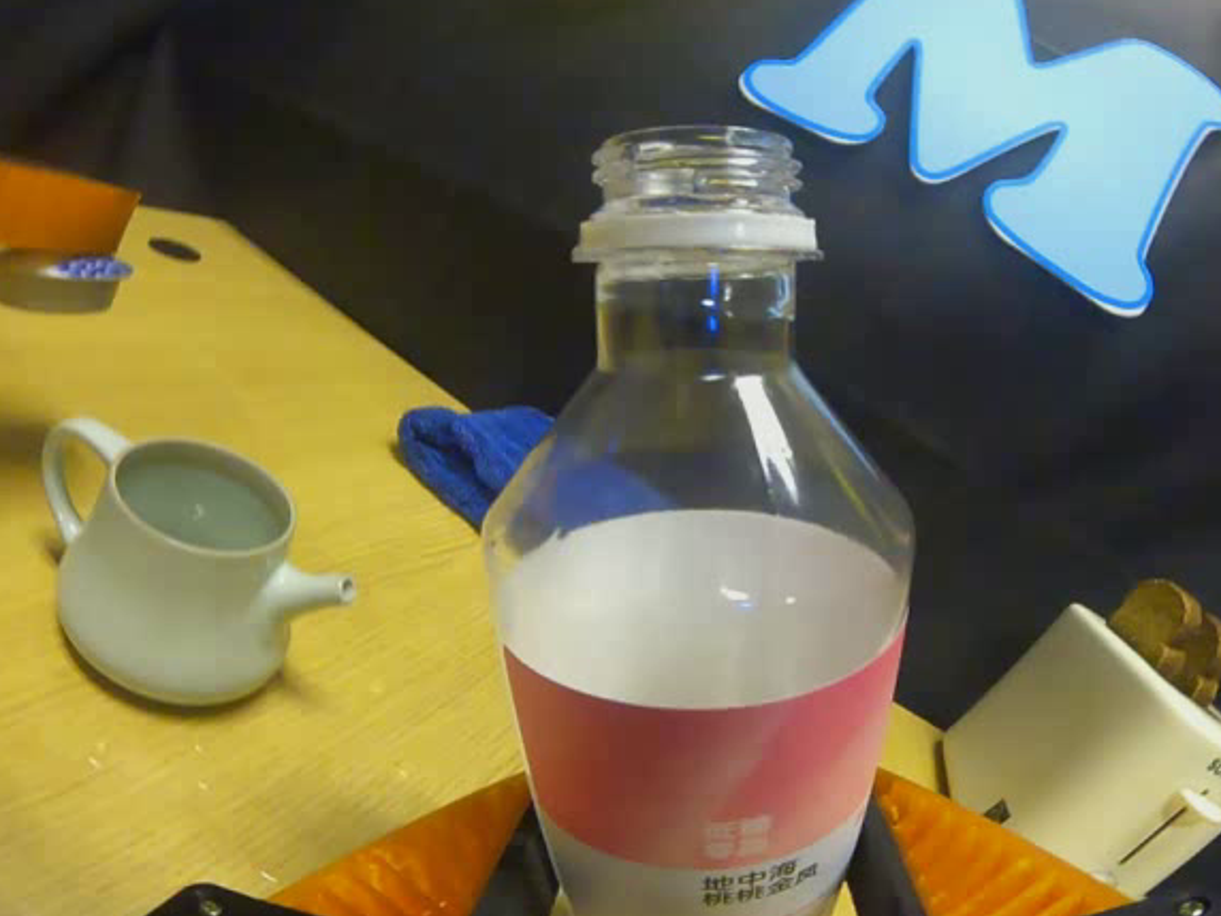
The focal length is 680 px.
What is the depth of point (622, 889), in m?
0.086
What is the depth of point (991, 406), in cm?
45.5
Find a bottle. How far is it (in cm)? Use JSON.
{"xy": [699, 526], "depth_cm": 7.3}
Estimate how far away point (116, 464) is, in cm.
13.9
